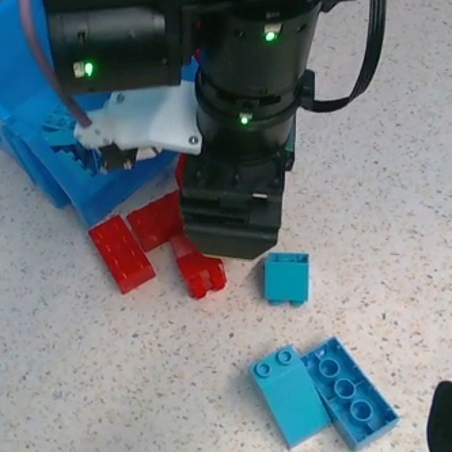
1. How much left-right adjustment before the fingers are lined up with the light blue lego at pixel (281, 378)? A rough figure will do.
7 cm right
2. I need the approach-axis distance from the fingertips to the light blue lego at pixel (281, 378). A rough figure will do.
18 cm
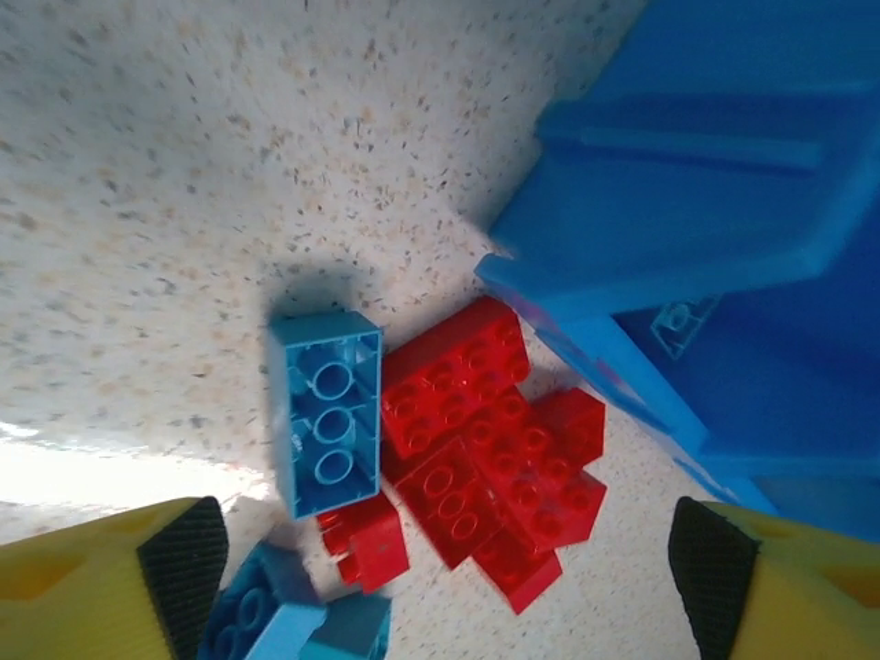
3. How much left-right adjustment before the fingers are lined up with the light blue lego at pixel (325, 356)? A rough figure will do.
4 cm left
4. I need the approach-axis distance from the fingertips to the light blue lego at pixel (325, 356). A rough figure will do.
7 cm
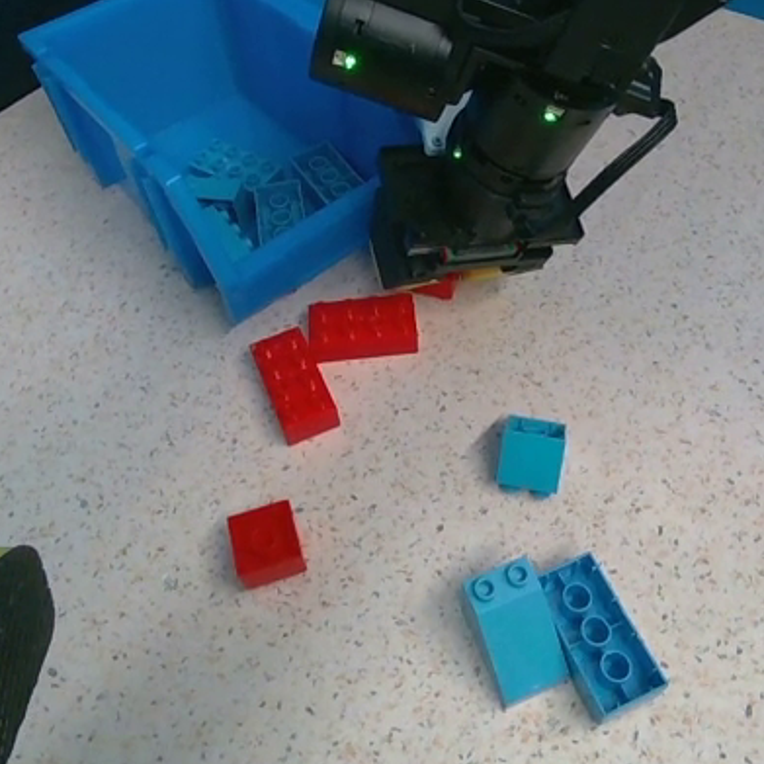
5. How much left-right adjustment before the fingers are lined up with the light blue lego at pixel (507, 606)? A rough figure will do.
4 cm right
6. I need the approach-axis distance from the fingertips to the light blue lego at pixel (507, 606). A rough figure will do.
17 cm
